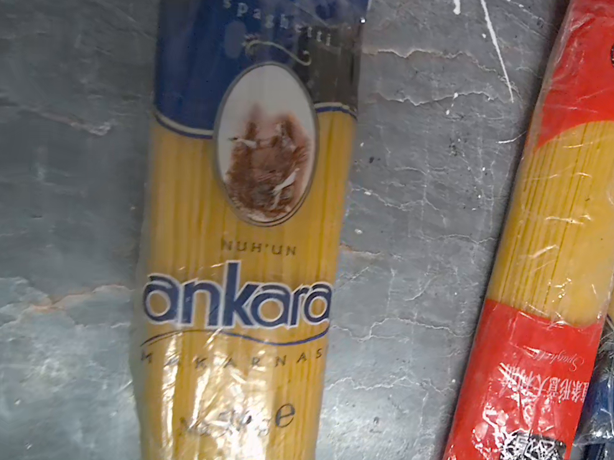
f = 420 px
Q1. Which one is closer up, the lone Ankara bag @ (240, 262) or pixel (406, 325)? Use a full sentence.
A1. Between pixel (406, 325) and the lone Ankara bag @ (240, 262), the nearer to the camera turns out to be the lone Ankara bag @ (240, 262).

Q2. Quick one: depth of pixel (532, 256)? Tell me briefly.
A2. Pixel (532, 256) sits 21.1 centimetres from the camera.

Q3. Estimate how far from the lens pixel (412, 56) is. Tell me briefly.
A3. Pixel (412, 56) sits 20.9 centimetres from the camera.

